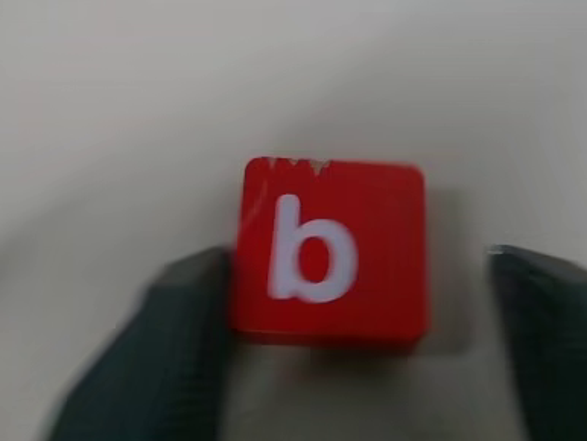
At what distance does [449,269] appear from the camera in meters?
0.102

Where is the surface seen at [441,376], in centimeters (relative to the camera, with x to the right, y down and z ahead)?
(2.4, 2.5, 9.5)

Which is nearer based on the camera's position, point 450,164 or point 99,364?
point 99,364

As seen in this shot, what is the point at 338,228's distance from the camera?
0.098 m

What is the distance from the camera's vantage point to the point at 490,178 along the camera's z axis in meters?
0.110

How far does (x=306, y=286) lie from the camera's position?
95mm

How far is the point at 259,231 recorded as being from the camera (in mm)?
99

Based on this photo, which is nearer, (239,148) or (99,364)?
(99,364)

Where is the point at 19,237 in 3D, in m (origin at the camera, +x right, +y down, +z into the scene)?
(-0.048, 0.003, 0.107)

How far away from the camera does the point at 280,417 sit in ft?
0.304

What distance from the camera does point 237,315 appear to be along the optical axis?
9.4 cm

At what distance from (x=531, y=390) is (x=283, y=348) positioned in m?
0.038

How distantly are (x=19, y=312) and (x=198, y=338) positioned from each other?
40 millimetres

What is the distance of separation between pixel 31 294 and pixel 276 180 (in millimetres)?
46

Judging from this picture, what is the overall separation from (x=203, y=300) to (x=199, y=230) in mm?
23

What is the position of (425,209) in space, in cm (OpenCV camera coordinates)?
(2.2, -0.2, 10.1)

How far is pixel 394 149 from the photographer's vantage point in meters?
0.113

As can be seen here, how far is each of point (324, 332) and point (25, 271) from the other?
53 millimetres

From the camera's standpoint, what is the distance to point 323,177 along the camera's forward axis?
102 millimetres
